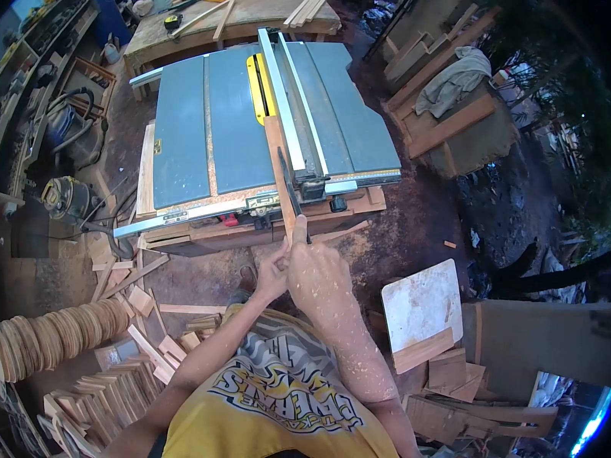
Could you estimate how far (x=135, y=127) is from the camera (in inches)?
52.19

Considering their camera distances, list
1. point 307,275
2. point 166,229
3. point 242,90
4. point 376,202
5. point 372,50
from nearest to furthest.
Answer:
point 307,275
point 242,90
point 166,229
point 376,202
point 372,50

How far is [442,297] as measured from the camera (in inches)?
41.95

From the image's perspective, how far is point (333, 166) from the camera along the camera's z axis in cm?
58.5

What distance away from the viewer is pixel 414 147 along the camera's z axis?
5.197 feet

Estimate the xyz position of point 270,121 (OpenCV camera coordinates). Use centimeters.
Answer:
(-8.5, -28.2, 56.7)

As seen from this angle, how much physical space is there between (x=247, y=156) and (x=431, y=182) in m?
1.547

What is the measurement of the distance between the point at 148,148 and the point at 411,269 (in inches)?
64.89

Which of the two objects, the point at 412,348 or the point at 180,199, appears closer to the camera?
the point at 180,199

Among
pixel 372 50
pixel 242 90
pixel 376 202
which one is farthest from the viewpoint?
pixel 372 50

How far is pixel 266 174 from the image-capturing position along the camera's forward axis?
0.545m

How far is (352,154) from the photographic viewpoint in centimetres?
59.9

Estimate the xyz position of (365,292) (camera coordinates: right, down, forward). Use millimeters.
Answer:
(384, 397, 1424)

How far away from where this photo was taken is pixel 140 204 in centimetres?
70.1

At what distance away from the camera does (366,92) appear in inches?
61.78

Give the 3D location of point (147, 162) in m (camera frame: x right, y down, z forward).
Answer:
(-0.598, -0.265, 0.728)

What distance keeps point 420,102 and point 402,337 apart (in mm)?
1580

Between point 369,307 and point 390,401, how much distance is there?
1.213 meters

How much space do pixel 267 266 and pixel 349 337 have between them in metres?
0.260

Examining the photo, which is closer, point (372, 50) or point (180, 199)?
point (180, 199)

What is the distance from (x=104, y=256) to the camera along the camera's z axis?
1119 mm

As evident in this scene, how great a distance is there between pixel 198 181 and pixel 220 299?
96.1cm

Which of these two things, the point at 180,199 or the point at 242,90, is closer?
the point at 180,199
